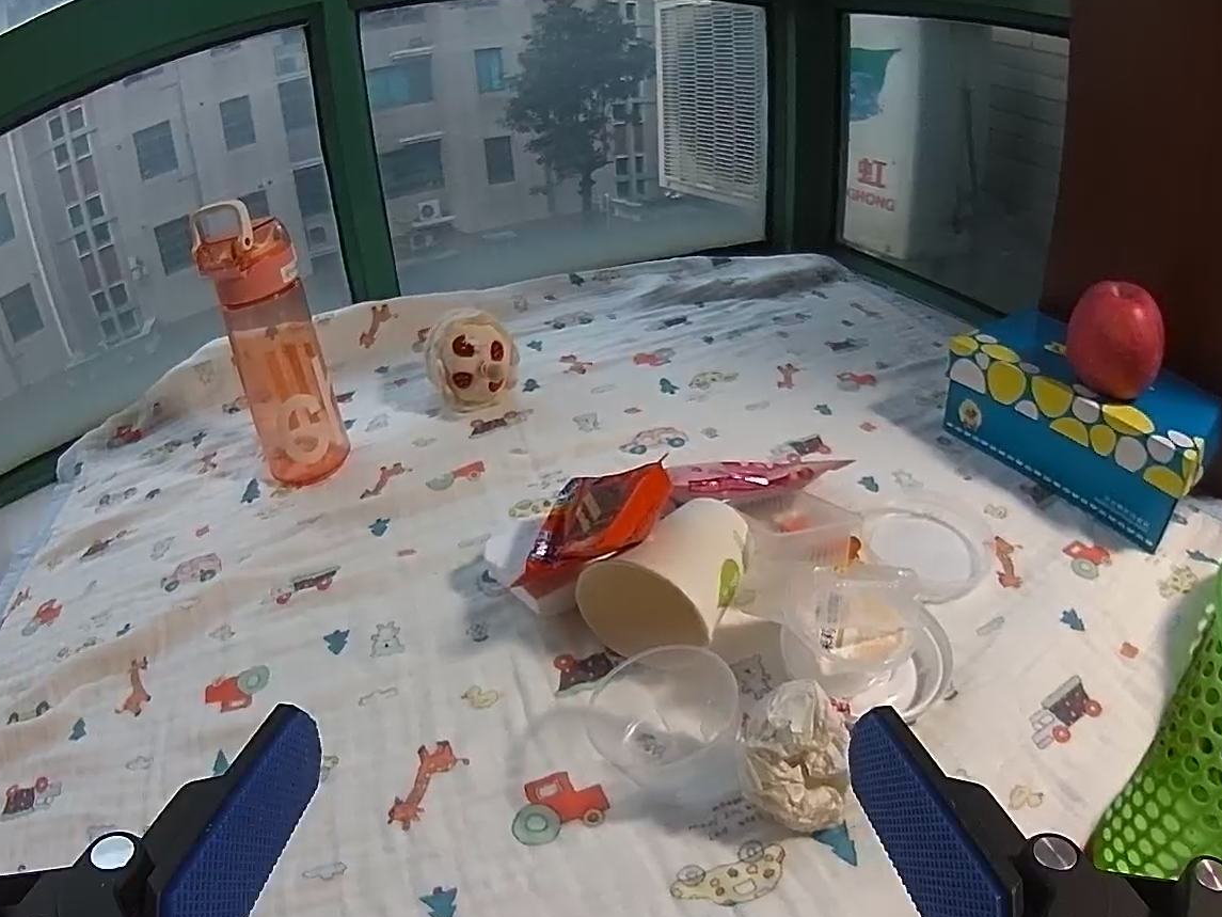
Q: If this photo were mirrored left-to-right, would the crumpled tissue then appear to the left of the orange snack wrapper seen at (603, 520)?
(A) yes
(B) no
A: A
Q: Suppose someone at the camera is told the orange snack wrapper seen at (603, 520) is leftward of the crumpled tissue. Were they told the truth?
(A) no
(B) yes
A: B
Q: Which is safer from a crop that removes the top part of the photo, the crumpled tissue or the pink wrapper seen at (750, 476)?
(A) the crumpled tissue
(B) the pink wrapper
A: A
